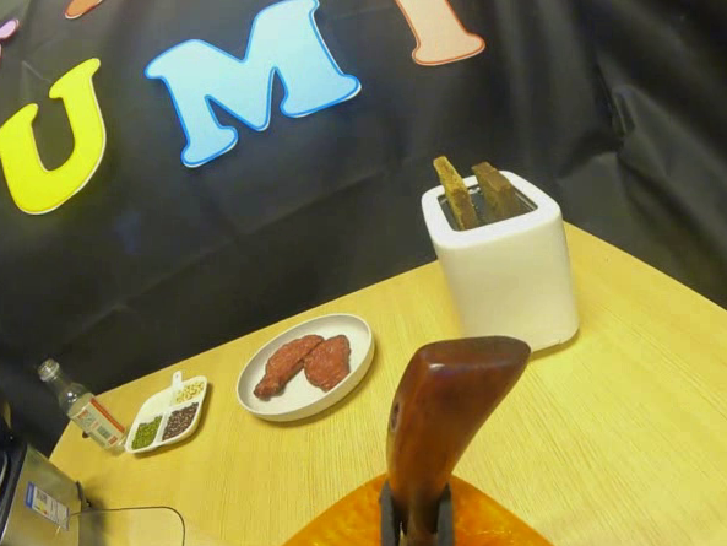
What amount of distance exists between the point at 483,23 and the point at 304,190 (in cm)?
59.8

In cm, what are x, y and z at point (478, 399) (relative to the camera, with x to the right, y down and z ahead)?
(2.7, 3.4, 8.7)

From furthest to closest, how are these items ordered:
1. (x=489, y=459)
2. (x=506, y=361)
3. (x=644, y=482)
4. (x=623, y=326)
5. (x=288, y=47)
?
(x=288, y=47) → (x=623, y=326) → (x=489, y=459) → (x=644, y=482) → (x=506, y=361)

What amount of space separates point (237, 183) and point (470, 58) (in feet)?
1.88

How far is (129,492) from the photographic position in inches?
15.81

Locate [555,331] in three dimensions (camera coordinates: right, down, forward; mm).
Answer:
(185, 62, 348)

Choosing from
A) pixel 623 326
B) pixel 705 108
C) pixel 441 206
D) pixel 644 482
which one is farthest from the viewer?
pixel 705 108

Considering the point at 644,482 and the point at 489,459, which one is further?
the point at 489,459

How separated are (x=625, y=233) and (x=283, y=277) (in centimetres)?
74.2

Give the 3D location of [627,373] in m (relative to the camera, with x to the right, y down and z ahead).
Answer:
(0.235, 0.099, 0.289)

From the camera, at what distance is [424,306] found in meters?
0.56

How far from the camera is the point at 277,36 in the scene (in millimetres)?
661

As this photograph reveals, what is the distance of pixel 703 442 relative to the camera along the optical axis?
7.37 inches

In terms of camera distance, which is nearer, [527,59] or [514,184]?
[514,184]

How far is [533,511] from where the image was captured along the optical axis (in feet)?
0.70

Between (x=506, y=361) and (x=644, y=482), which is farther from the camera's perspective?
(x=644, y=482)

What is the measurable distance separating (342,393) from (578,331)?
27.0cm

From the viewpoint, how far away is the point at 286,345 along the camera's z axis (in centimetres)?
57.2

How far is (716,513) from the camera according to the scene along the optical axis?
0.428ft

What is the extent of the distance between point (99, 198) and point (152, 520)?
2.224 feet

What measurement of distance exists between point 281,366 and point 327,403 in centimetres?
13.3

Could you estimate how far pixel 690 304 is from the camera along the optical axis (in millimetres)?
319

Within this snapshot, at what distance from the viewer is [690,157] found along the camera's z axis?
54.9 cm
